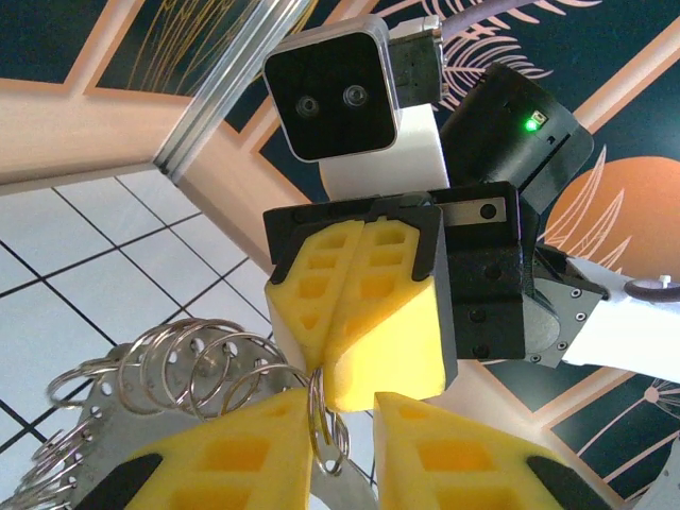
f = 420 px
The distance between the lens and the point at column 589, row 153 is 22.2 cm.
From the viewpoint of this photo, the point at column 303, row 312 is 11.3 cm away.
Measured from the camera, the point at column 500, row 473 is 6.0 cm away.
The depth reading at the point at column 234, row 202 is 72.5 cm.
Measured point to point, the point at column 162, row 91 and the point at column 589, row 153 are 52.9 cm apart.
